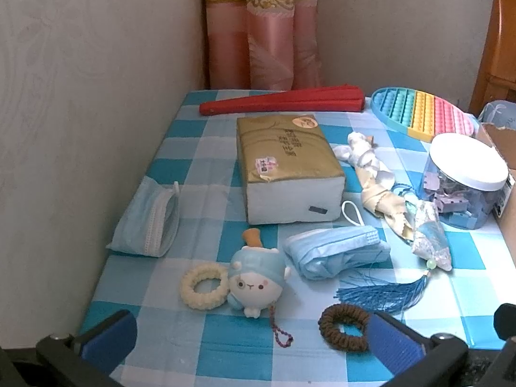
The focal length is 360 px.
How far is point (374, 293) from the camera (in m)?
0.288
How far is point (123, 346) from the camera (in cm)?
12.1
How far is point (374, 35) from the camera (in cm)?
106.5
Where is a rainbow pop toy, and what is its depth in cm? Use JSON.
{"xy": [422, 115], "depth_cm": 53.1}
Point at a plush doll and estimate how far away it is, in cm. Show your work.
Position in the image: (258, 272)
Endpoints: (230, 262), (283, 287)
Span in pixels = sqrt((283 - 230)^2 + (287 - 262)^2) = 59 px
Actual span: about 4.4 cm
Distance = focal length * actual span / span in pixels = 360 * 4.4 / 59 = 26.8 cm
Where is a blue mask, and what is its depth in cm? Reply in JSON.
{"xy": [147, 227], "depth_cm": 31.4}
